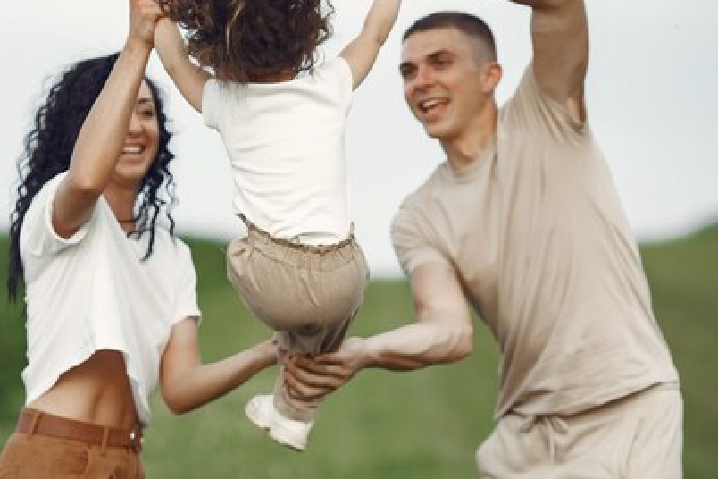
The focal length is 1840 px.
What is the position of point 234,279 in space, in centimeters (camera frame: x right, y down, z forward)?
(-37, 12, 544)

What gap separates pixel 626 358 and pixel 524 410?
0.44 m

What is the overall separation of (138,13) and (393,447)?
17.2 meters

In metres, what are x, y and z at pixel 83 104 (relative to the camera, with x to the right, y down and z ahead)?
(-0.93, -0.45, 6.17)

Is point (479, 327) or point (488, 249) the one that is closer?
point (488, 249)

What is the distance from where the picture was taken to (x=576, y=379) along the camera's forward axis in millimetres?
6554

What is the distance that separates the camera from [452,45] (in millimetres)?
6976

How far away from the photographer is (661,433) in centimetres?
647

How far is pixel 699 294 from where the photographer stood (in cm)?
3562

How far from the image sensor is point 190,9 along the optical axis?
5388 millimetres

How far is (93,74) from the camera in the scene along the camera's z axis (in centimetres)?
621

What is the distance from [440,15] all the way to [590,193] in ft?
3.35

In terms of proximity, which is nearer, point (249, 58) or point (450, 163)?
point (249, 58)

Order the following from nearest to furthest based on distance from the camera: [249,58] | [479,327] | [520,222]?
[249,58], [520,222], [479,327]

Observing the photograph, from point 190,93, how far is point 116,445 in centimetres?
114

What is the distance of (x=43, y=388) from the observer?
568cm

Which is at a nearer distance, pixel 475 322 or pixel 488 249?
pixel 488 249

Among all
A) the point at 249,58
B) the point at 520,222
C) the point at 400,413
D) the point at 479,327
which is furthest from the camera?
the point at 479,327

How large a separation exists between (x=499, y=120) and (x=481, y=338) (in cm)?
2655

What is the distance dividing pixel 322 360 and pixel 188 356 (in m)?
0.58

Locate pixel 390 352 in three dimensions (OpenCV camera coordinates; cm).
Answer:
(10, 38, 617)

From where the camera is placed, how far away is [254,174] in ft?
17.5

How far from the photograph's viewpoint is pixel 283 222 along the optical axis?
5332mm
